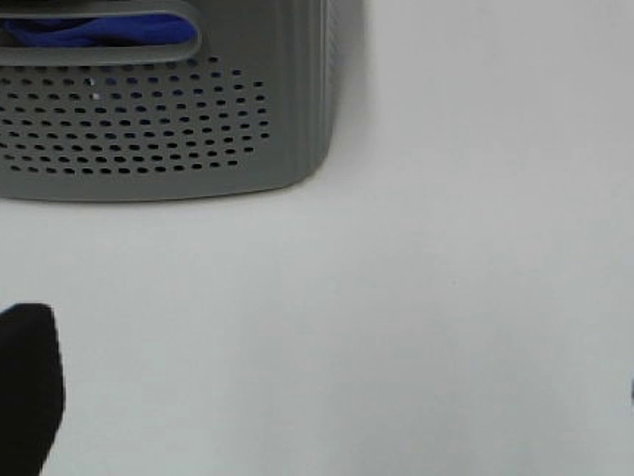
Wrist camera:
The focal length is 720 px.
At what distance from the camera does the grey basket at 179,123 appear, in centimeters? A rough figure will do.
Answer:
38
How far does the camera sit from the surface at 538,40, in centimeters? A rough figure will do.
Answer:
53
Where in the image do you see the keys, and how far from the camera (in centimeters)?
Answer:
not in view
